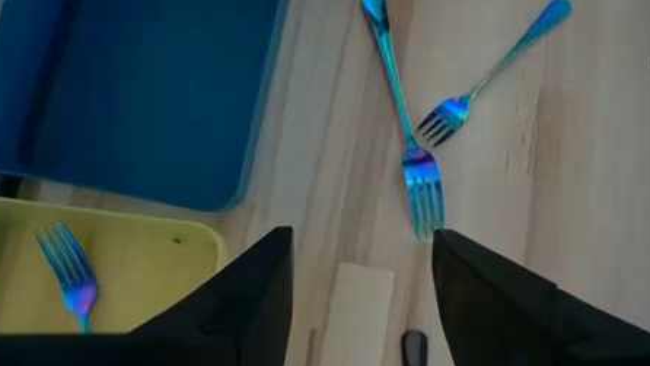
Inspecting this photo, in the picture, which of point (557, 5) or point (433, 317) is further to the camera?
point (557, 5)

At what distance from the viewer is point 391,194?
358 mm

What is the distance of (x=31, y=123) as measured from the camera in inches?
13.99

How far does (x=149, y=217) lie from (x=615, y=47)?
15.26 inches

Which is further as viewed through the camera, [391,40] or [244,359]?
[391,40]

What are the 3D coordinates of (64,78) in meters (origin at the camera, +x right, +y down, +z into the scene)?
(-0.205, -0.083, 0.371)

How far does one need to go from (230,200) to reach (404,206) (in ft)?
0.421

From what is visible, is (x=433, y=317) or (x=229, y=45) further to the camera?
(x=229, y=45)

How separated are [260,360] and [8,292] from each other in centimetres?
35.4

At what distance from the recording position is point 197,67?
375 millimetres

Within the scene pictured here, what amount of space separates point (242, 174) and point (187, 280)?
3.64 inches

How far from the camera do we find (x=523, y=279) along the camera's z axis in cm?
8.0

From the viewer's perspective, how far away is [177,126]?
0.367 meters

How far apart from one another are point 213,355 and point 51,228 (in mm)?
355

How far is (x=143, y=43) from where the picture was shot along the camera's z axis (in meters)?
0.378

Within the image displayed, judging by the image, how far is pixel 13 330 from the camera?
1.114 feet

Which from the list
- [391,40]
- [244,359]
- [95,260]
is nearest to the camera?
[244,359]

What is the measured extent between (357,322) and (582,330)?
0.290m

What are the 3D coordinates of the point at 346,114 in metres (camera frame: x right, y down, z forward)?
(0.017, -0.054, 0.370)

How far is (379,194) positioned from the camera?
0.358 metres

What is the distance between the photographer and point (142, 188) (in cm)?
35.8

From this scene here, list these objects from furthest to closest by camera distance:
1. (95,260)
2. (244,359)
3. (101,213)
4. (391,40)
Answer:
(391,40) > (95,260) > (101,213) > (244,359)

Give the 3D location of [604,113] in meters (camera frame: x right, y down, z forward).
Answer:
(0.222, -0.056, 0.368)
